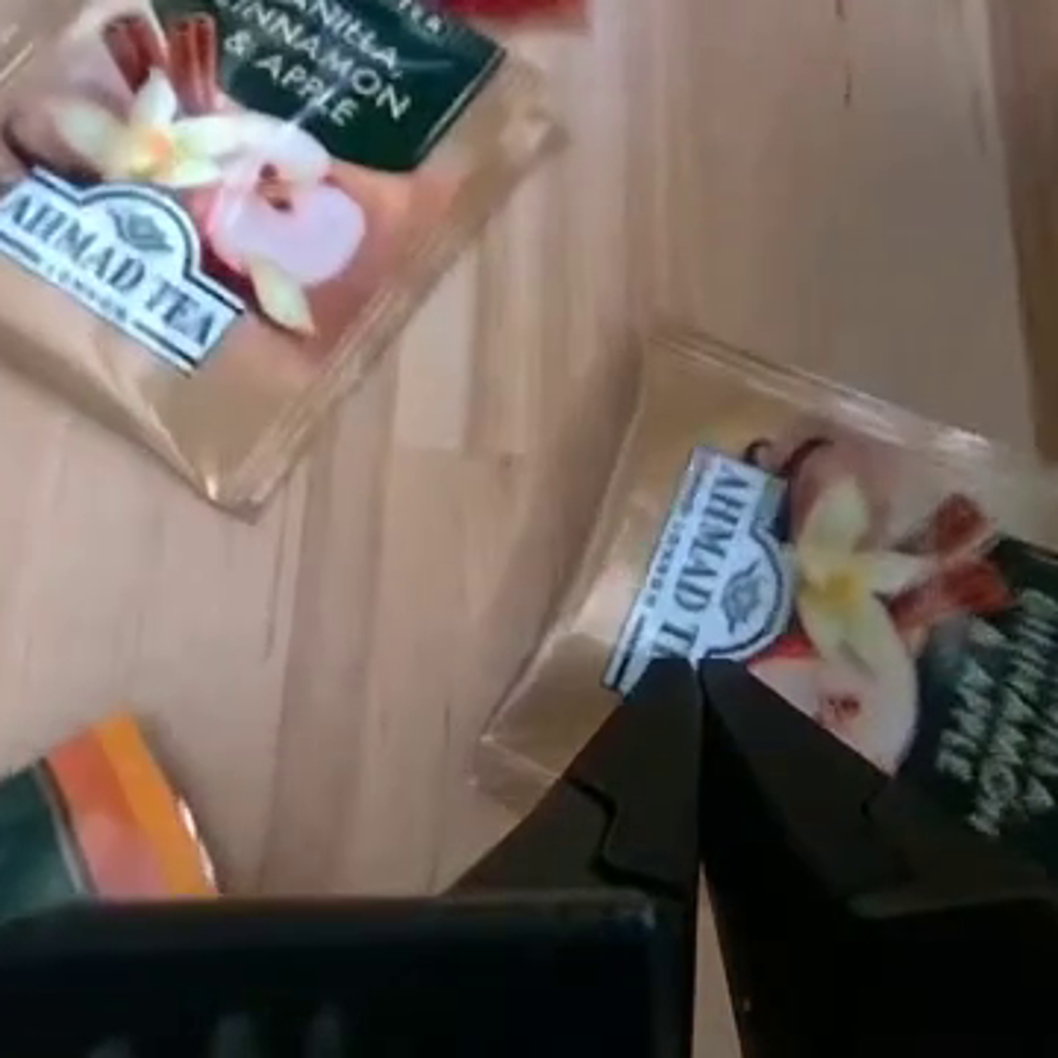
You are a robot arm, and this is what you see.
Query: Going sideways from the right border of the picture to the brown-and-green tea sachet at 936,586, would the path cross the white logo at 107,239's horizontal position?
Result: No
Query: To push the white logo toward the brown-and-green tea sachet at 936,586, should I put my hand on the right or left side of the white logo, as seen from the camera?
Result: Left
